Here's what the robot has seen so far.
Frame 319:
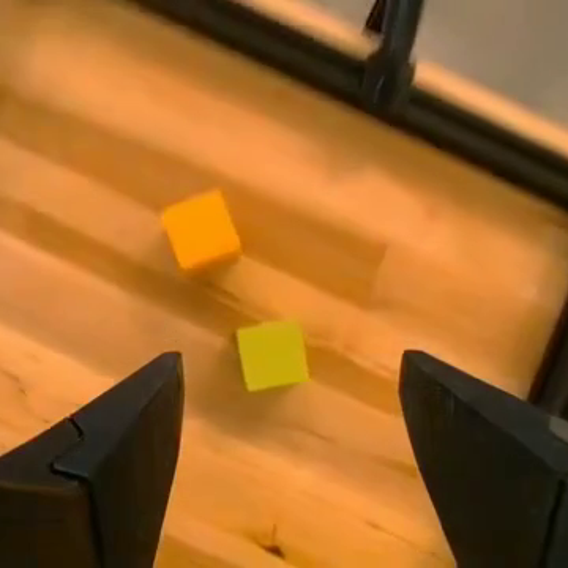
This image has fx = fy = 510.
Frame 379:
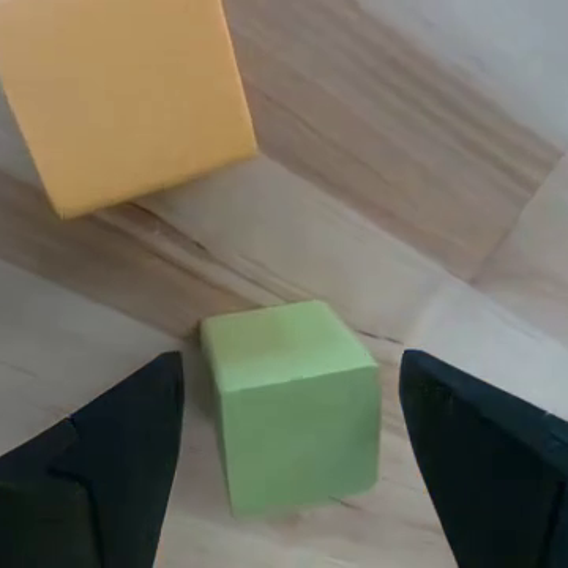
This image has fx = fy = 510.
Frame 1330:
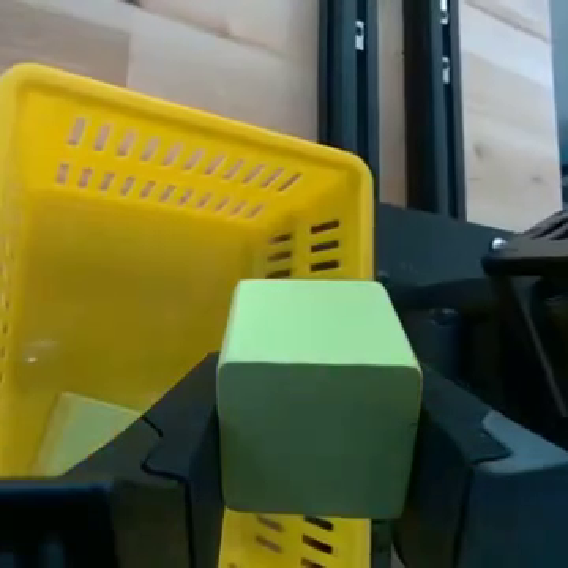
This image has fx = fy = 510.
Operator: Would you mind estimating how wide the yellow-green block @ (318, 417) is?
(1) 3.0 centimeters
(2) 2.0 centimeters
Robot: 1
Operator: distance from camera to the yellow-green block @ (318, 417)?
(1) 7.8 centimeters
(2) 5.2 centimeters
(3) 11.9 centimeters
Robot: 1
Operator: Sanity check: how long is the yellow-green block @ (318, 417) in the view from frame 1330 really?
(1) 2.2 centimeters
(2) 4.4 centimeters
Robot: 2
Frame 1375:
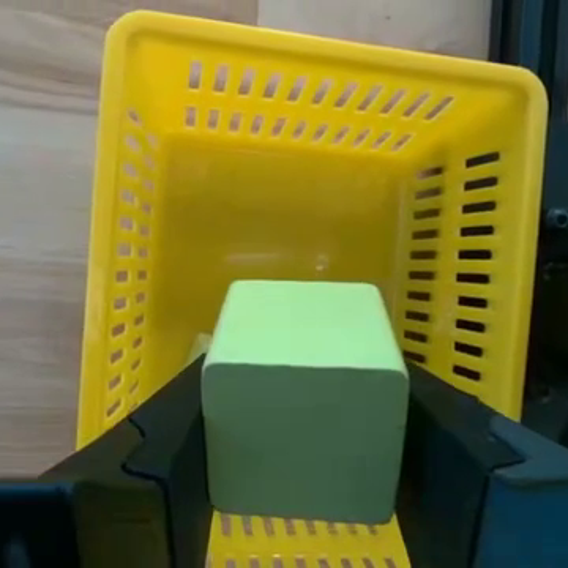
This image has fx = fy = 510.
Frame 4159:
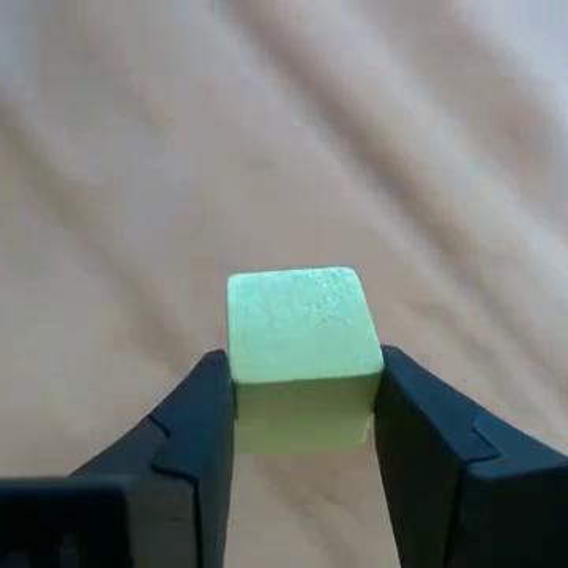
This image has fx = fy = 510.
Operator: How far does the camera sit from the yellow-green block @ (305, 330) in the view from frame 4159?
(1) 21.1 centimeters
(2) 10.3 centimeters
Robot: 2
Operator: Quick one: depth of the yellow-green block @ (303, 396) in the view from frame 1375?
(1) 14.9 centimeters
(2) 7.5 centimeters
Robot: 2
